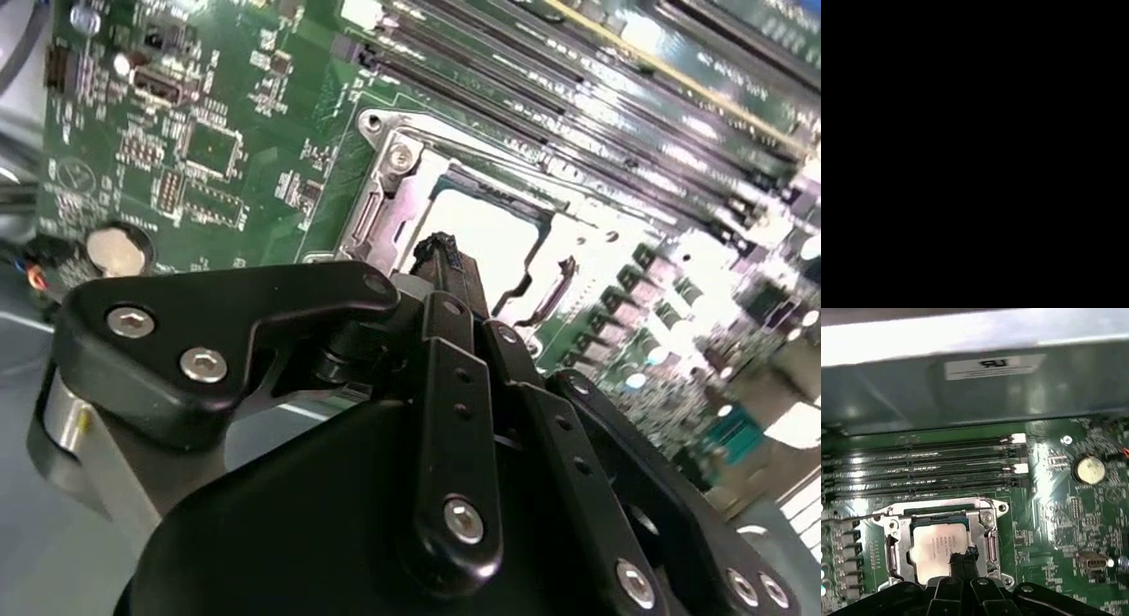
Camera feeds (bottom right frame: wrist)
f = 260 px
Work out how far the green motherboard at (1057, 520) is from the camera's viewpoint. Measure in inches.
7.5
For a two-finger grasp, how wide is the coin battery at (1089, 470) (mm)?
22
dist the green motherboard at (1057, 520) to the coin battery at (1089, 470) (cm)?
4.4
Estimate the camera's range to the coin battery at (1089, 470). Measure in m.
0.185
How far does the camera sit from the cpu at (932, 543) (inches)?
7.3
